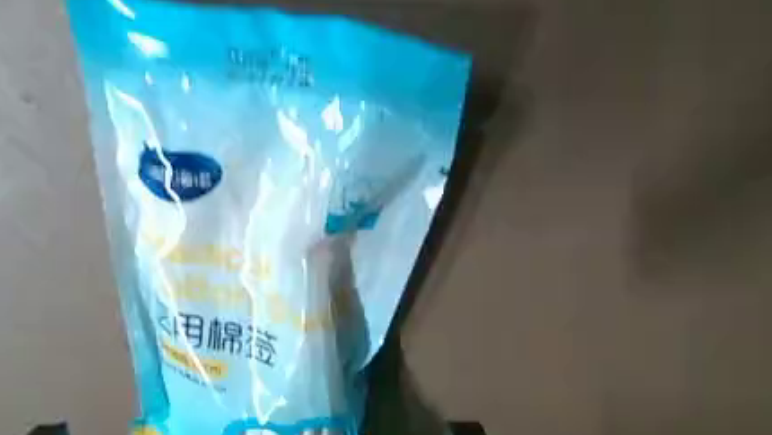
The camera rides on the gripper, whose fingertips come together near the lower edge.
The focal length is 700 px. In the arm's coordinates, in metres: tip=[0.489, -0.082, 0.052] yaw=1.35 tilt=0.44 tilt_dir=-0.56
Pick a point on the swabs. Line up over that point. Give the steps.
Swabs: pixel (266, 257)
Spot straight below the gripper: (290, 327)
Offset right in the image ~ -0.006 m
Offset up in the image ~ 0.019 m
Image right, in the arm's axes = (cos(yaw), sin(yaw)) = (cos(1.35), sin(1.35)) = (0.219, 0.976)
Image up, in the arm's axes = (-sin(yaw), cos(yaw)) = (-0.976, 0.219)
Move = offset right * image right + offset up * image up = -0.006 * (0.219, 0.976) + 0.019 * (-0.976, 0.219) = (-0.020, -0.002) m
New position = tip + move = (0.489, -0.082) + (-0.020, -0.002) = (0.469, -0.084) m
Distance to move = sqrt((-0.020)**2 + (-0.002)**2) = 0.02010 m
Lined up to begin with (within 0.02 m)? 0.02010 >= 0.02, so no
